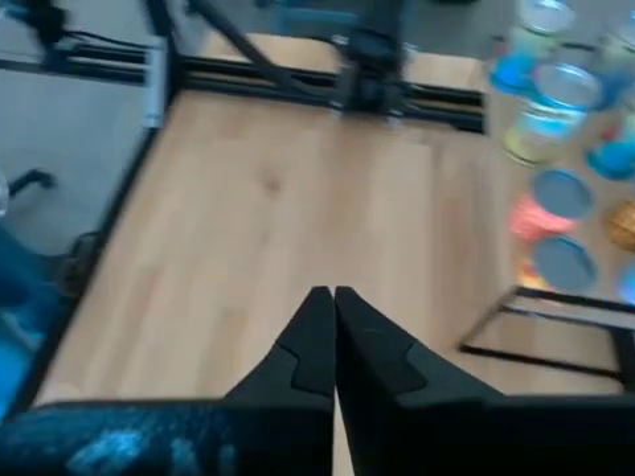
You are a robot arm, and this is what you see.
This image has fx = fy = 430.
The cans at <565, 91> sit 0.477 metres from the camera.
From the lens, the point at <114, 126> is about 1.843 metres away.
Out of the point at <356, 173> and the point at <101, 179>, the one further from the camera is the point at <101, 179>.
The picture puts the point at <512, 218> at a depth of 0.500 metres.
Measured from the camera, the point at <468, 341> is 0.575 metres away.
